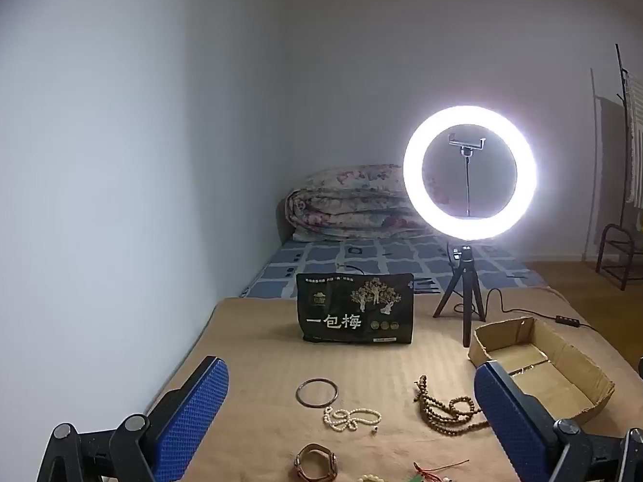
How far are the black snack bag near column 340, row 306 and the tripod near column 466, row 271 from each other?
(a) 5.1 in
(b) 10.6 in
(b)
The tripod near column 466, row 271 and the brown leather watch: which is further from the camera?
(a) the brown leather watch
(b) the tripod
(b)
